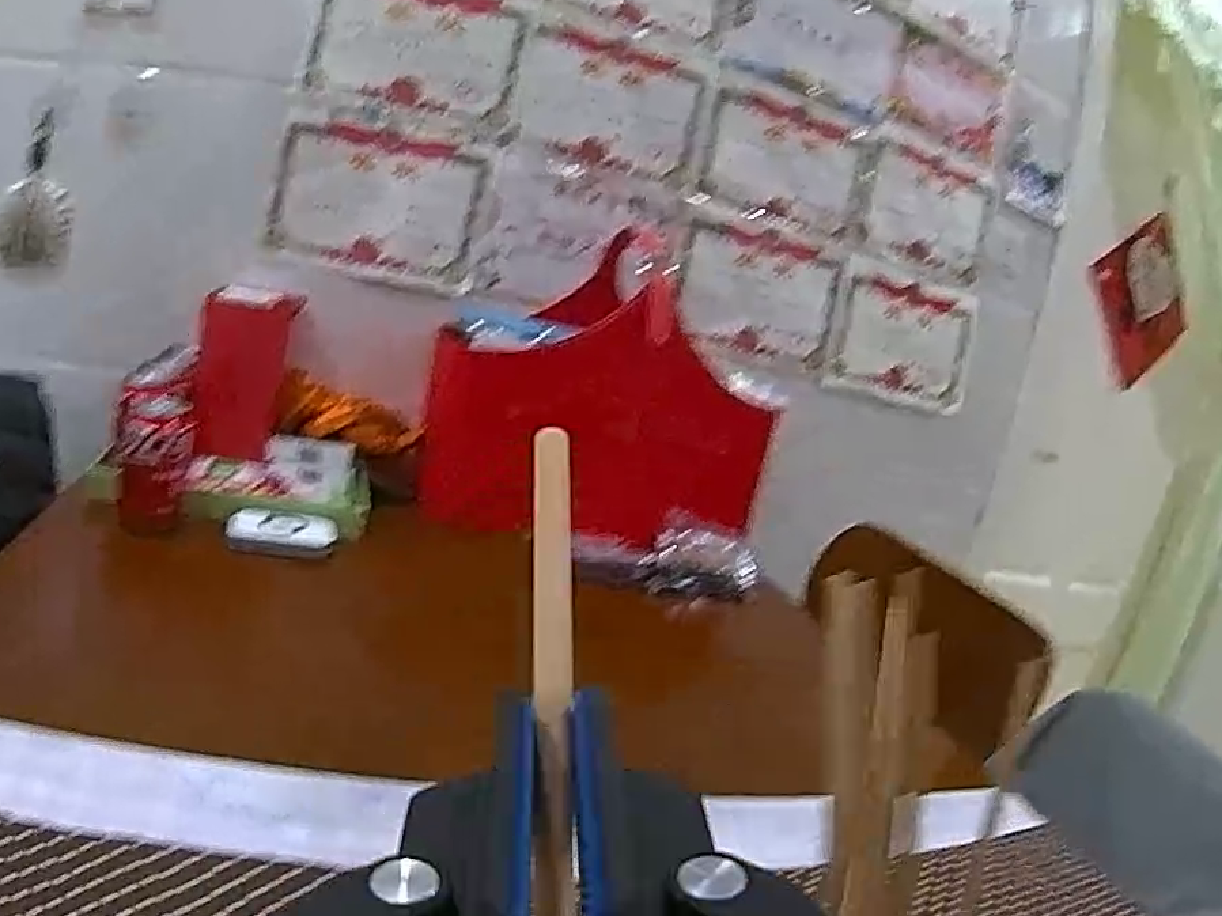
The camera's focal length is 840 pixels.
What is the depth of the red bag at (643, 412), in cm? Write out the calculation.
Actual size ≈ 41.8 cm
Endpoints: (427, 384), (775, 429)
Size in the image = √((775 − 427)² + (429 − 384)²) = 351 px
Depth = focal length × actual size ÷ size in the image = 840 × 41.8 ÷ 351 = 100.0 cm
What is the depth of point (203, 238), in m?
0.95
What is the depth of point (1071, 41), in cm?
111.8
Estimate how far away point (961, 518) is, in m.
1.36
